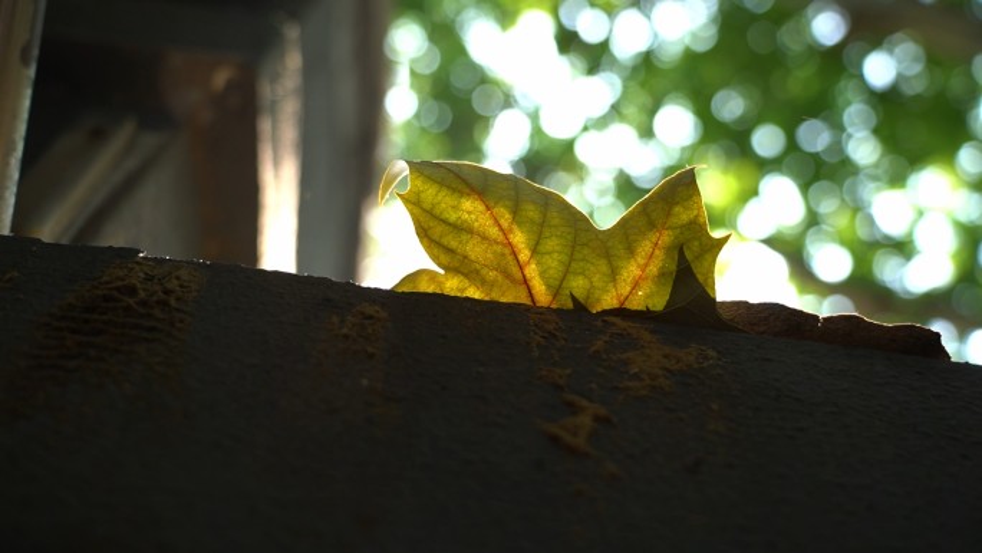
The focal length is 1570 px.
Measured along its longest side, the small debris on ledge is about 0.07 m.
